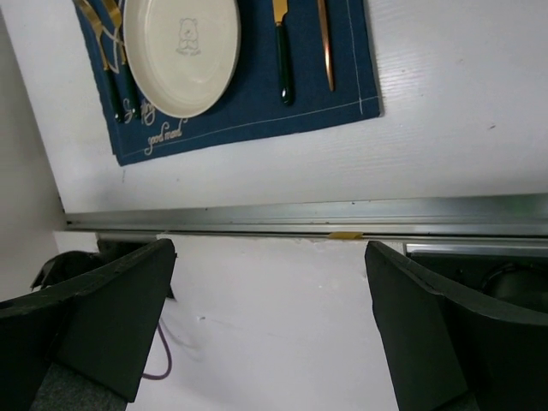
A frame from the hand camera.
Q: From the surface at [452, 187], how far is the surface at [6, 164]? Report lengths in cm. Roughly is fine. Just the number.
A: 86
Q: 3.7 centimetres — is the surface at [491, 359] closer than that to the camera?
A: no
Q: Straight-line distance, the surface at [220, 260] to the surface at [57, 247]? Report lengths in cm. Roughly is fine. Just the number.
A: 53
